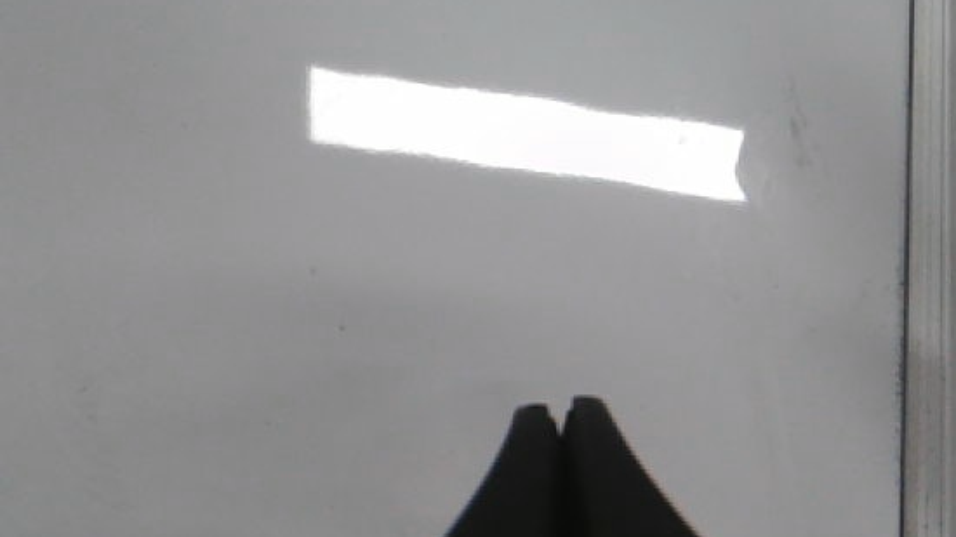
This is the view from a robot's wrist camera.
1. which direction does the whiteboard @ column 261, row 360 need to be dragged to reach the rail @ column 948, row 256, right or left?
right
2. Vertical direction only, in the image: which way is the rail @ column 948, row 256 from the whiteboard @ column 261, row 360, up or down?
up
